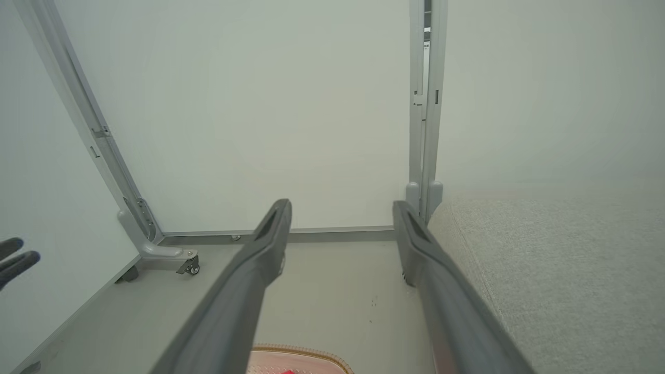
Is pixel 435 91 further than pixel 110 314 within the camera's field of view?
No

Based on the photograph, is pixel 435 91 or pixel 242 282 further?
pixel 435 91

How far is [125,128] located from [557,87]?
124.4 cm

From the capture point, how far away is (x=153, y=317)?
28.55 inches

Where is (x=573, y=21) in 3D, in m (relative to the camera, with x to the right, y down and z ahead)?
(0.554, -0.376, 0.553)

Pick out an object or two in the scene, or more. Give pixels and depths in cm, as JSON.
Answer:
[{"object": "seat", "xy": [560, 269], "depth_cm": 28.5}]

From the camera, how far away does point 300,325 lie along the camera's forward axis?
0.649 m

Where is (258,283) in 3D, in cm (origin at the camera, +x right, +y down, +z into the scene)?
(-2.3, 3.1, 7.9)

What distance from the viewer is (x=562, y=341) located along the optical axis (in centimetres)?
22.5

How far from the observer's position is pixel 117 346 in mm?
655

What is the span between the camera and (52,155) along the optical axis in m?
0.621

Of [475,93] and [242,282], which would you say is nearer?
[242,282]

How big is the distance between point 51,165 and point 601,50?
1.392 m

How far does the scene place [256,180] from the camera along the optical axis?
83.5 centimetres

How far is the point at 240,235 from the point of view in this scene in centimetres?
103.0

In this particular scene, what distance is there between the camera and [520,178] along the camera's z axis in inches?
28.60

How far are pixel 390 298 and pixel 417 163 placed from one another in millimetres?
390

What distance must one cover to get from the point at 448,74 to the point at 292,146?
18.24 inches
